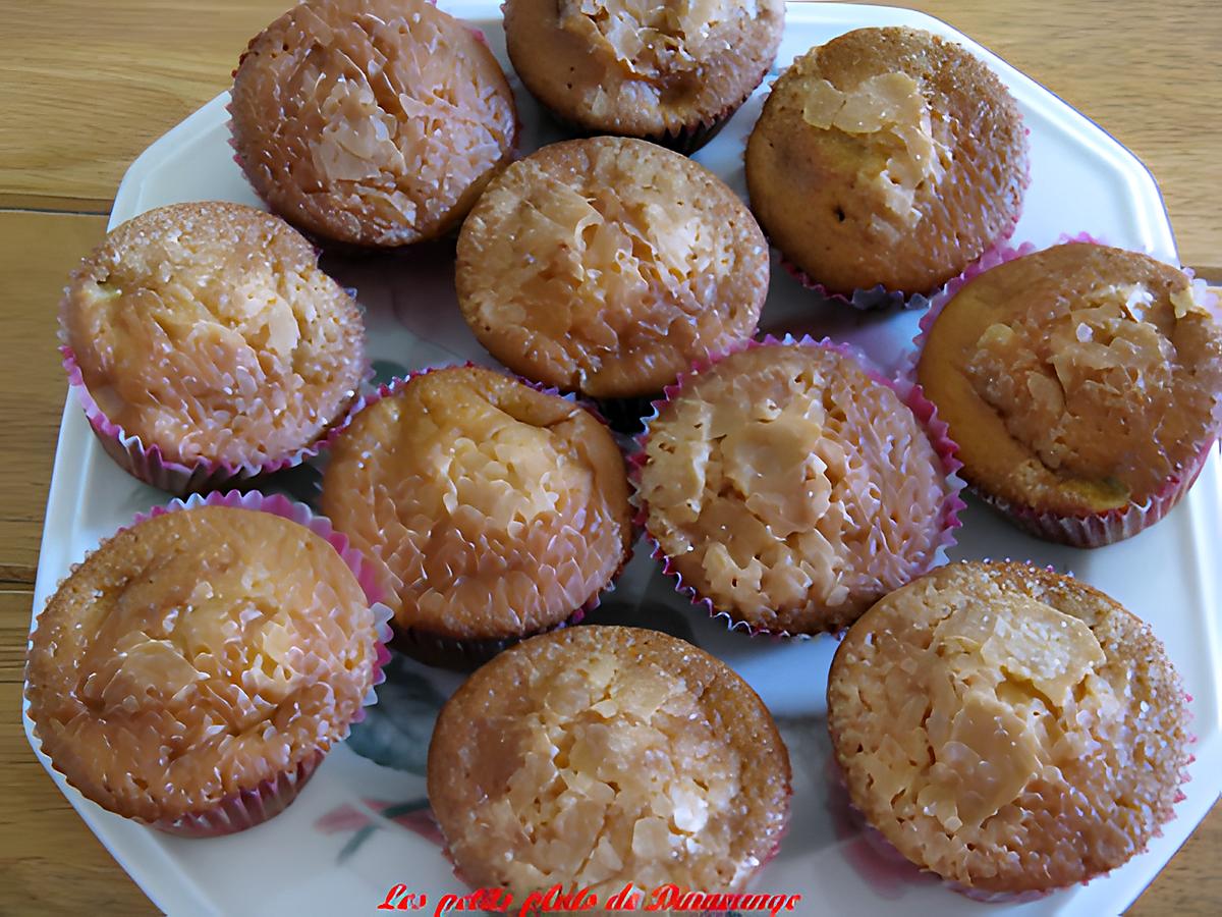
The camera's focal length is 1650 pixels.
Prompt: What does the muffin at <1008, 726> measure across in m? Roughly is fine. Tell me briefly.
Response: Somewhere near 0.07 m.

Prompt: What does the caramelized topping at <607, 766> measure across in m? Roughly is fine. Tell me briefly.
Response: Somewhere near 0.07 m.

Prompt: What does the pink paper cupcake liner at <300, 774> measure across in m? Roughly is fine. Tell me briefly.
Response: Somewhere near 0.07 m.

